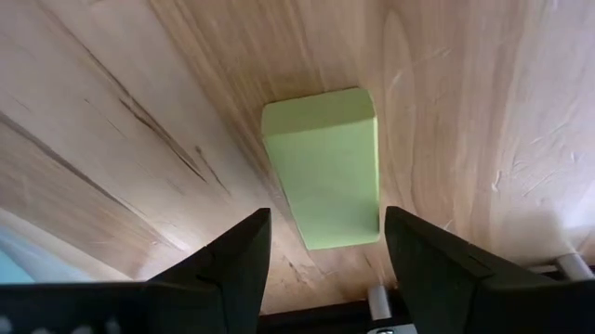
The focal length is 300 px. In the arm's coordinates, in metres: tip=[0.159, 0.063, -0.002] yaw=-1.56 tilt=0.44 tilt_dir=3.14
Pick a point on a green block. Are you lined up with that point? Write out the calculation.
Green block: pixel (319, 128)
Spot straight below the gripper: (333, 219)
Error right in the picture ≈ -0.007 m
Error up in the picture ≈ 0.044 m
Picture right, in the arm's axes = (cos(yaw), sin(yaw)) = (cos(-1.56), sin(-1.56)) = (0.011, -1.000)
Picture up, in the arm's axes = (-sin(yaw), cos(yaw)) = (1.000, 0.011)
Move = error right × picture right + error up × picture up = -0.007 × (0.011, -1.000) + 0.044 × (1.000, 0.011) = (0.044, 0.007) m
Target = tip + move = (0.159, 0.063) + (0.044, 0.007) = (0.203, 0.070) m
Distance to move = √(0.044² + 0.007²) = 0.045 m
Lined up (within 0.02 m)? 0.045 ≥ 0.02, so no
